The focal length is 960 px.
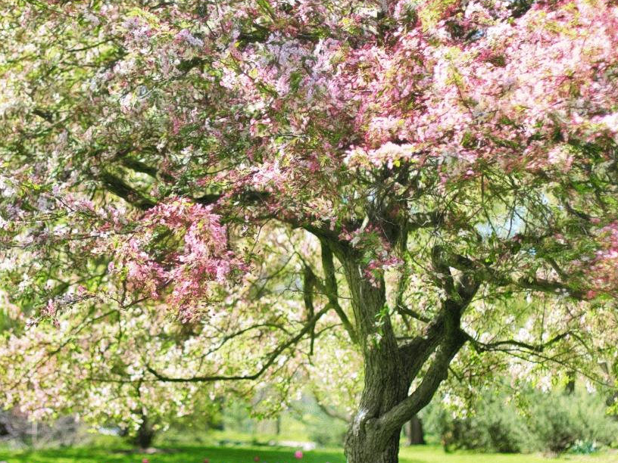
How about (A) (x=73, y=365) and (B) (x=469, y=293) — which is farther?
(A) (x=73, y=365)

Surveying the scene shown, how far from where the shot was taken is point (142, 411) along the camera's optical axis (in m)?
10.7

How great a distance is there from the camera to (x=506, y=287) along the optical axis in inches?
260

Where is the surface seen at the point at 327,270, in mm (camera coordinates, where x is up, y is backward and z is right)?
(-336, -8304, 151)

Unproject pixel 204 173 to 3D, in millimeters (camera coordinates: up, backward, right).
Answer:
(367, -6077, -668)

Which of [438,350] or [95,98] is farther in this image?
[438,350]

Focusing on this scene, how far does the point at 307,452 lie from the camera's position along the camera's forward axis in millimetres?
28543

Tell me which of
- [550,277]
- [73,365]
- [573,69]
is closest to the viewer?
[573,69]

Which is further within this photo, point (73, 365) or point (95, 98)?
point (73, 365)

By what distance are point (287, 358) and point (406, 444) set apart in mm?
24480

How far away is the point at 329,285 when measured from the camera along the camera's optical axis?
27.3ft

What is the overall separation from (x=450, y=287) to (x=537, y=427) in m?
20.5

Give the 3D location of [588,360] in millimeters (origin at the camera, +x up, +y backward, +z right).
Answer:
(-1026, -7844, 2200)

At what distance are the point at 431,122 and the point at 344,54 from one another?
2.61ft

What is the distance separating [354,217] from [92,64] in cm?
235

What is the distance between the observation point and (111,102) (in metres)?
6.52

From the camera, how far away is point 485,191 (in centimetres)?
602

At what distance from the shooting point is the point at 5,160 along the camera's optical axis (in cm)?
653

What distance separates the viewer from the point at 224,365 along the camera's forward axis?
33.8 ft

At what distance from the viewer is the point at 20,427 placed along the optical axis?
91.2 ft

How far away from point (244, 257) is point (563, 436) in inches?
843

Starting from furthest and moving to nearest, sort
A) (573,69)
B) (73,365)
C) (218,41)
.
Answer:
1. (73,365)
2. (218,41)
3. (573,69)

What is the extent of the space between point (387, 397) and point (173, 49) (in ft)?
11.3
